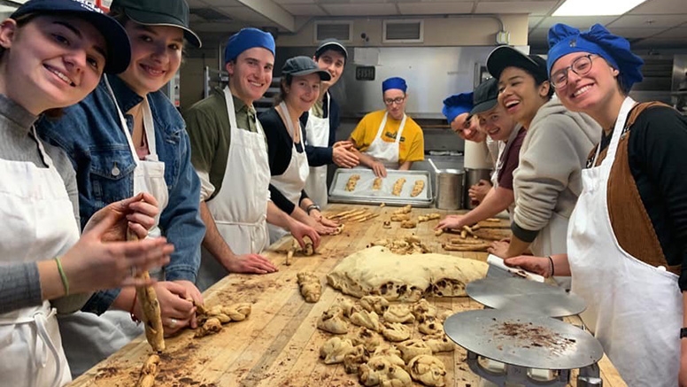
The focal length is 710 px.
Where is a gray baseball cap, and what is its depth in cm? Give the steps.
Location: (304, 68)
Opposite edges: (284, 64), (331, 76)
Size in the image = sqrt((331 - 284)^2 + (76 - 64)^2) = 49 px
Physical size: about 22.2 cm
Distance from the camera = focal length * physical size / size in the image = 710 * 22.2 / 49 = 321.7 cm
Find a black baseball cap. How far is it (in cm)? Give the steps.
Location: (516, 61)
Opposite edges: (487, 58), (545, 68)
Size in the image = sqrt((545 - 487)^2 + (68 - 58)^2) = 59 px
Physical size: about 21.6 cm
Distance from the camera = focal length * physical size / size in the image = 710 * 21.6 / 59 = 259.9 cm
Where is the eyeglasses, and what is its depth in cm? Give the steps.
Location: (575, 68)
Opposite edges: (551, 84), (591, 56)
Size in the image = sqrt((591 - 551)^2 + (84 - 56)^2) = 49 px
Physical size: about 14.8 cm
Distance from the camera = focal length * physical size / size in the image = 710 * 14.8 / 49 = 214.4 cm
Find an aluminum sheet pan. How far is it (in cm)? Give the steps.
Location: (385, 189)
Opposite edges: (329, 187), (431, 189)
Size in the image = sqrt((431 - 329)^2 + (189 - 187)^2) = 102 px
Physical size: about 57.8 cm
Distance from the camera = focal length * physical size / size in the image = 710 * 57.8 / 102 = 402.3 cm
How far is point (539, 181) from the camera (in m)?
2.453
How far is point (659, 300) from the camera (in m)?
1.985
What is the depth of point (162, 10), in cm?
195.2
